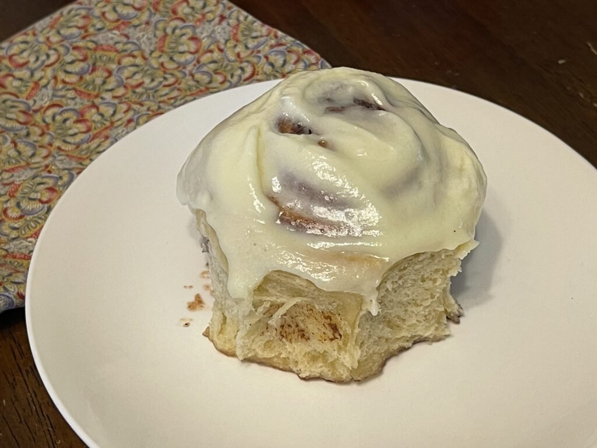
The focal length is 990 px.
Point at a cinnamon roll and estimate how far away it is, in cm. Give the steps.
Location: (332, 223)
Edges: (301, 375), (366, 72)
Apparent span = sqrt((366 - 301)^2 + (375 - 72)^2) = 310 px
True span: about 9.5 cm
Distance = focal length * true span / apparent span = 990 * 9.5 / 310 = 30.3 cm
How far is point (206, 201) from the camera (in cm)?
30.6
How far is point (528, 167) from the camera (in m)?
0.358
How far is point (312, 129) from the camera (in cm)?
31.0
